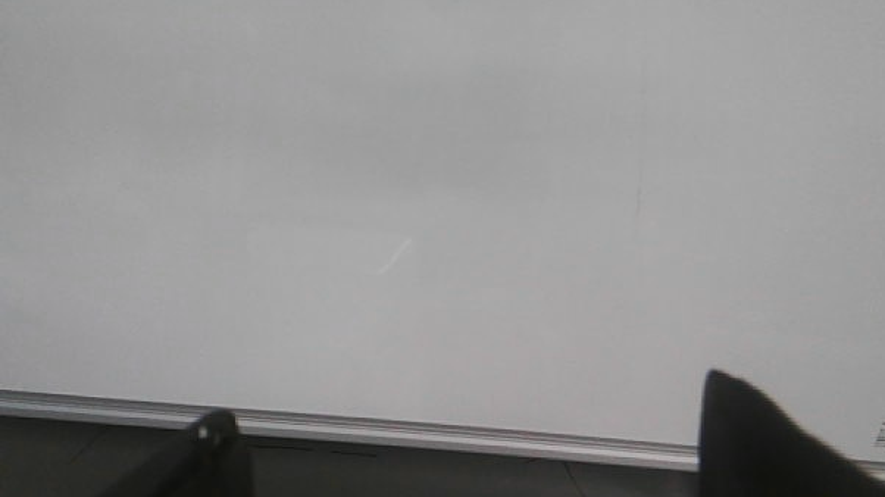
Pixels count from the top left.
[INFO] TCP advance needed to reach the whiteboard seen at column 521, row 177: 22cm.
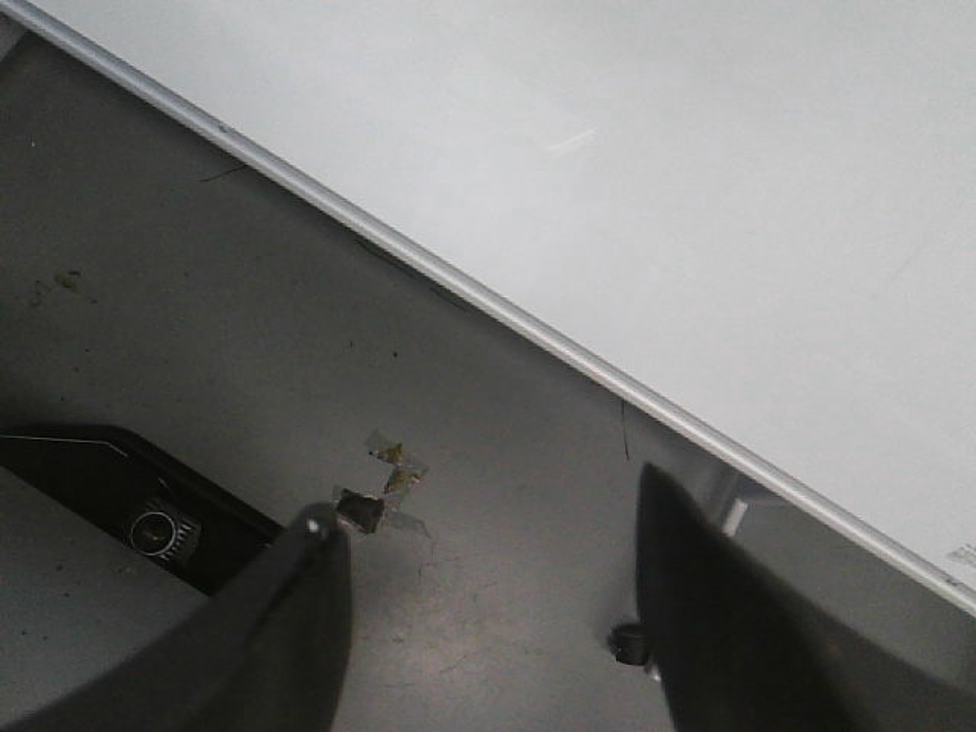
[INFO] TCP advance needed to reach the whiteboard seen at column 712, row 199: 26cm.
